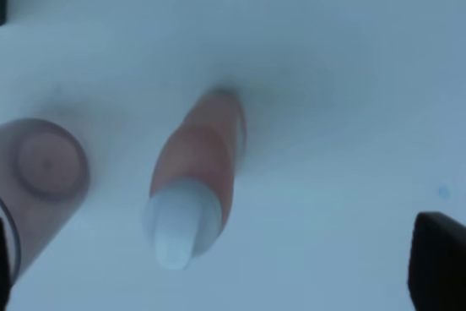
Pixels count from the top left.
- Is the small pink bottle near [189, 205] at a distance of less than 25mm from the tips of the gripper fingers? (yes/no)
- No.
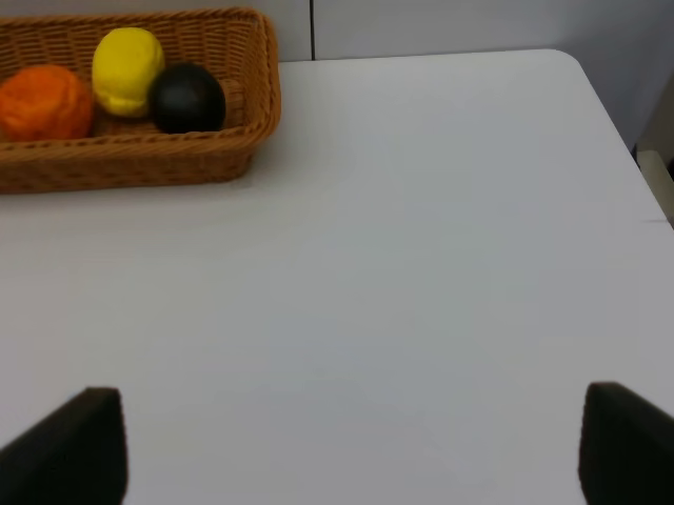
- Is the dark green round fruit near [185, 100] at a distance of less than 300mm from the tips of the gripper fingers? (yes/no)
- No.
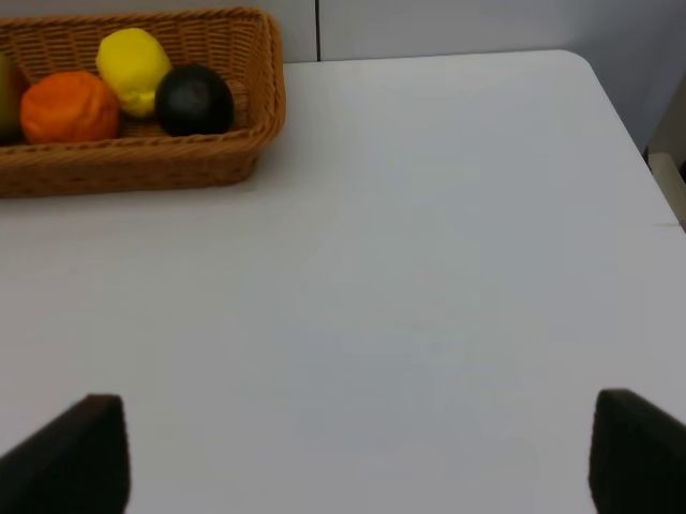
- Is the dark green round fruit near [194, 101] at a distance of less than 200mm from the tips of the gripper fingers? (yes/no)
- No.
